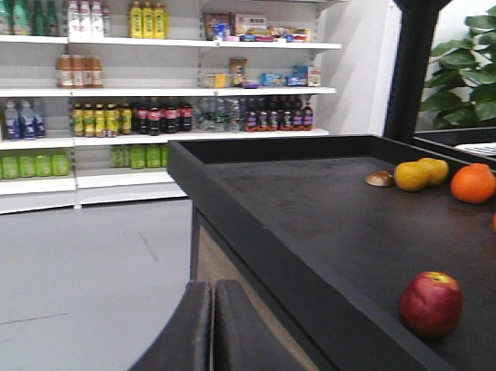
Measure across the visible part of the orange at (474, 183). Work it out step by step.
True size ≈ 9.6 cm
Edges: (474, 163), (474, 203)
Apparent size = 203 - 163 = 40 px
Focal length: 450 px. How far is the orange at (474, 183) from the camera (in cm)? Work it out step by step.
Depth = focal length · true size / apparent size = 450 · 9.6 / 40 = 108.0 cm
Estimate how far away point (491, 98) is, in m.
2.49
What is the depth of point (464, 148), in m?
1.57
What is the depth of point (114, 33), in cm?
291.0
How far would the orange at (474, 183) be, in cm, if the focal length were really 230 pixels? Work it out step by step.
Depth = focal length · true size / apparent size = 230 · 9.6 / 40 = 55.2 cm
